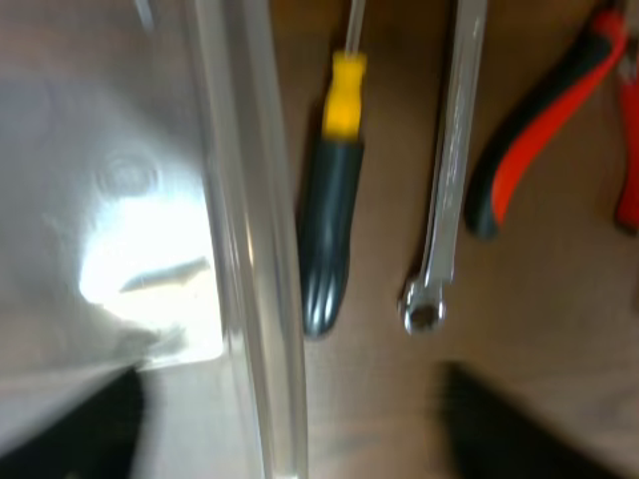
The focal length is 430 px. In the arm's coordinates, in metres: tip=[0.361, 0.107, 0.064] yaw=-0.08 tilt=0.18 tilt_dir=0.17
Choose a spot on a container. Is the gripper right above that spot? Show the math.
Container: pixel (84, 232)
Spot straight below the gripper: (257, 257)
Error right in the picture ≈ -0.059 m
Error up in the picture ≈ 0.013 m
Picture right, in the arm's axes = (cos(yaw), sin(yaw)) = (cos(-0.08), sin(-0.08)) = (0.997, -0.080)
Picture up, in the arm's axes = (-sin(yaw), cos(yaw)) = (0.080, 0.997)
Move = error right × picture right + error up × picture up = -0.059 × (0.997, -0.080) + 0.013 × (0.080, 0.997) = (-0.058, 0.018) m
Goal = tip + move = (0.361, 0.107) + (-0.058, 0.018) = (0.303, 0.125) m
Distance to move = √((-0.058)² + 0.018²) = 0.061 m
Lined up (within 0.02 m)? 0.061 ≥ 0.02, so no
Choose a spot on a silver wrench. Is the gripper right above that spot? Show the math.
Silver wrench: pixel (421, 304)
Spot straight below the gripper: (257, 257)
Error right in the picture ≈ 0.067 m
Error up in the picture ≈ -0.026 m
Picture right, in the arm's axes = (cos(yaw), sin(yaw)) = (cos(-0.08), sin(-0.08)) = (0.997, -0.080)
Picture up, in the arm's axes = (-sin(yaw), cos(yaw)) = (0.080, 0.997)
Move = error right × picture right + error up × picture up = 0.067 × (0.997, -0.080) + (-0.026) × (0.080, 0.997) = (0.065, -0.031) m
Goal = tip + move = (0.361, 0.107) + (0.065, -0.031) = (0.426, 0.076) m
Distance to move = √(0.065² + (-0.031)²) = 0.072 m
Lined up (within 0.02 m)? 0.072 ≥ 0.02, so no
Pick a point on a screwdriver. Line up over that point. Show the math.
Screwdriver: pixel (338, 148)
Spot straight below the gripper: (257, 257)
Error right in the picture ≈ 0.026 m
Error up in the picture ≈ 0.042 m
Picture right, in the arm's axes = (cos(yaw), sin(yaw)) = (cos(-0.08), sin(-0.08)) = (0.997, -0.080)
Picture up, in the arm's axes = (-sin(yaw), cos(yaw)) = (0.080, 0.997)
Move = error right × picture right + error up × picture up = 0.026 × (0.997, -0.080) + 0.042 × (0.080, 0.997) = (0.029, 0.040) m
Goal = tip + move = (0.361, 0.107) + (0.029, 0.040) = (0.390, 0.147) m
Distance to move = √(0.029² + 0.040²) = 0.049 m
Lined up to begin with (within 0.02 m)? 0.049 ≥ 0.02, so no
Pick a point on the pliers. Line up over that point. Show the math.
Pliers: pixel (622, 40)
Spot straight below the gripper: (257, 257)
Error right in the picture ≈ 0.120 m
Error up in the picture ≈ 0.075 m
Picture right, in the arm's axes = (cos(yaw), sin(yaw)) = (cos(-0.08), sin(-0.08)) = (0.997, -0.080)
Picture up, in the arm's axes = (-sin(yaw), cos(yaw)) = (0.080, 0.997)
Move = error right × picture right + error up × picture up = 0.120 × (0.997, -0.080) + 0.075 × (0.080, 0.997) = (0.126, 0.065) m
Goal = tip + move = (0.361, 0.107) + (0.126, 0.065) = (0.487, 0.172) m
Distance to move = √(0.126² + 0.065²) = 0.142 m
Lined up to begin with (within 0.02 m)? 0.142 ≥ 0.02, so no
